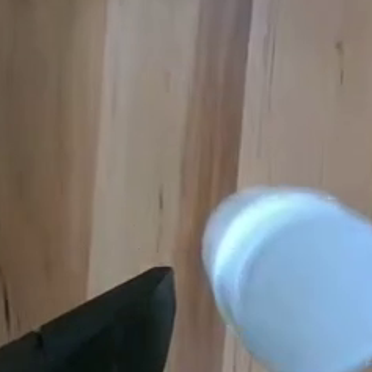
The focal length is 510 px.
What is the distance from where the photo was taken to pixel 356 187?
17.3 centimetres

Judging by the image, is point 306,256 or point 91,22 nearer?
point 306,256

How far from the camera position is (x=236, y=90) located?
17.1 cm

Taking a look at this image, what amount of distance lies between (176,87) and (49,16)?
0.140 feet

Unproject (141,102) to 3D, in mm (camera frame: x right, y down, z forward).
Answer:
(-13, -26, 171)

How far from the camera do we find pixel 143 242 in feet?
0.564

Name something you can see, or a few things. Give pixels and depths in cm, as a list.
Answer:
- white-capped bottle [303,284]: 10.2 cm

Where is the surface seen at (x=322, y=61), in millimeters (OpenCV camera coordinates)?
(47, -43, 171)

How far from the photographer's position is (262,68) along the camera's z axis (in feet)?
0.560

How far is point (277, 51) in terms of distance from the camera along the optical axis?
0.171 meters

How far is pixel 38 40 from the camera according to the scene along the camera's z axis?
0.169 meters

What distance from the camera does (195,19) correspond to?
6.69 inches

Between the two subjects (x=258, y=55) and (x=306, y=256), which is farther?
(x=258, y=55)

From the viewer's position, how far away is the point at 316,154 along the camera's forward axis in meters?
0.172

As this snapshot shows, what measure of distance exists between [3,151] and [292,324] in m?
0.109

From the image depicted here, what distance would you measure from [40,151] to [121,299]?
9.0 cm

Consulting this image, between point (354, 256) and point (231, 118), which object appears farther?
point (231, 118)
